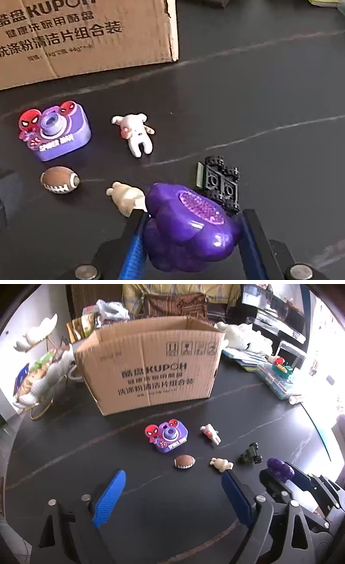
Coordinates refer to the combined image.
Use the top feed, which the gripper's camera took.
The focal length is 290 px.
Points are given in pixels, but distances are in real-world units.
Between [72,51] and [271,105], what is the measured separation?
0.195 m

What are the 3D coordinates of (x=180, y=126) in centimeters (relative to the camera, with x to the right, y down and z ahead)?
(0.7, -1.1, 23.9)

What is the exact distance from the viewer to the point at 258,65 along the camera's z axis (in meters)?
0.276

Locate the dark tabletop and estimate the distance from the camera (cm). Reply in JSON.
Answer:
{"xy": [344, 132], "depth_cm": 21.5}

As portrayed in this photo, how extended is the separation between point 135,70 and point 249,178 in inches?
6.30

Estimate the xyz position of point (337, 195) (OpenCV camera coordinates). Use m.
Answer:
(0.118, 0.041, 0.184)

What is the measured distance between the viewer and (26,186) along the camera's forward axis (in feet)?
0.729

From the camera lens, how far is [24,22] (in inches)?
9.14

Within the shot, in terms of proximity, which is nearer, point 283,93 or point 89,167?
point 89,167

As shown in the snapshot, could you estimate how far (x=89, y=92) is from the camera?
0.280m

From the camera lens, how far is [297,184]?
7.67 inches

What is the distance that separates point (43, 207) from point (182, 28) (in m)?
0.248

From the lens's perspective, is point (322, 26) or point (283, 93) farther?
point (322, 26)

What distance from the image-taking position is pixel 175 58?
0.286 metres

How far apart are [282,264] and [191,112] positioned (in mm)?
180

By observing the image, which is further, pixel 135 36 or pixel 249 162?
pixel 135 36

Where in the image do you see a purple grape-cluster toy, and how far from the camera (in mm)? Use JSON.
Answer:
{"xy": [189, 233], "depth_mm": 95}

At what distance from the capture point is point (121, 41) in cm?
26.2

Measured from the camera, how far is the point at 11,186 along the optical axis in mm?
114
